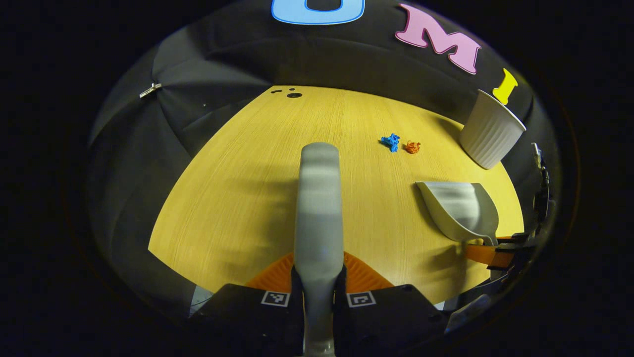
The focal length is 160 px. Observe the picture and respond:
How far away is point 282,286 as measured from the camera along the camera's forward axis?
0.256ft

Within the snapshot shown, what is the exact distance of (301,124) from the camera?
14.25 inches

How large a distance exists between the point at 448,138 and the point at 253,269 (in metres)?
0.635

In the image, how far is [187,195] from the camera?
23.1 centimetres

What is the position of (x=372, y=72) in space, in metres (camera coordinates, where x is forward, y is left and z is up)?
(0.421, -0.204, 0.453)

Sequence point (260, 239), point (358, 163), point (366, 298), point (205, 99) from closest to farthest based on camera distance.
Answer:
point (366, 298) → point (260, 239) → point (358, 163) → point (205, 99)

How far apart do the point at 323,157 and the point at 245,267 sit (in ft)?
0.627

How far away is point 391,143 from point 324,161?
9.63 inches

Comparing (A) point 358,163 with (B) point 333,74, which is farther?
(B) point 333,74

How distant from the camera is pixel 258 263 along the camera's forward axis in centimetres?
17.8

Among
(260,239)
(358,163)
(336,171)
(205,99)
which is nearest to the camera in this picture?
(336,171)

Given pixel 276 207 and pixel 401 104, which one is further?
pixel 401 104

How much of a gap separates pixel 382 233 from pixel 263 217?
17.9 cm

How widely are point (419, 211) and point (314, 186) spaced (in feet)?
0.710

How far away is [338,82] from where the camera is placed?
495mm

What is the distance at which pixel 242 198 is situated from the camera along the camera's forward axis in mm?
236

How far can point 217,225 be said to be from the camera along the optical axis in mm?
204

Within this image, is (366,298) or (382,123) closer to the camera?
(366,298)

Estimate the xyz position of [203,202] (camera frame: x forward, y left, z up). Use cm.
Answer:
(22.6, 19.9, -4.1)

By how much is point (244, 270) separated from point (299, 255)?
0.134 m

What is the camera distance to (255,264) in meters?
0.176

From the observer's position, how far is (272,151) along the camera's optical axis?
0.989 ft

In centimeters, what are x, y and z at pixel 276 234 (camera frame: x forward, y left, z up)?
(20.4, 5.6, -8.3)
